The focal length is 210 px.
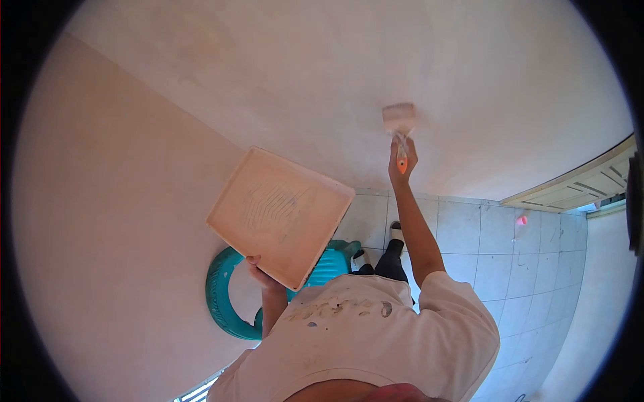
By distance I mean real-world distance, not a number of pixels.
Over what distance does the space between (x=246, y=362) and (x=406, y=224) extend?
47.7 centimetres

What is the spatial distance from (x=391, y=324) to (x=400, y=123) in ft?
1.66

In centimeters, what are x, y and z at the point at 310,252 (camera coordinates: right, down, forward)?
(-4.5, 12.4, 52.2)

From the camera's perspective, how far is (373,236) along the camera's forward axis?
146.6 cm

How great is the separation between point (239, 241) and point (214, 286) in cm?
46.4

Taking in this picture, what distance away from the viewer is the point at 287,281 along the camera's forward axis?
507 millimetres

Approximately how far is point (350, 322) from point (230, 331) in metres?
0.84

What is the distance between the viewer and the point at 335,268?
105.2 centimetres

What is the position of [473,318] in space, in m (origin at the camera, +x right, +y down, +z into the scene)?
(0.212, 0.166, 0.209)

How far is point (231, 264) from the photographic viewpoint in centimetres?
86.5

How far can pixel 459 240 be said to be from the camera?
1.26 m

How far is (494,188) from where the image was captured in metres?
1.06

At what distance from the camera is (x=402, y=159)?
1.661ft

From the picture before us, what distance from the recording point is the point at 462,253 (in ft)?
4.04

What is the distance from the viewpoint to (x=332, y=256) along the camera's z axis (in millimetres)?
1069

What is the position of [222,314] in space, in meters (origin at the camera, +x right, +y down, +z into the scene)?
(-0.493, 0.516, 0.775)

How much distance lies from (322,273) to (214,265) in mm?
548
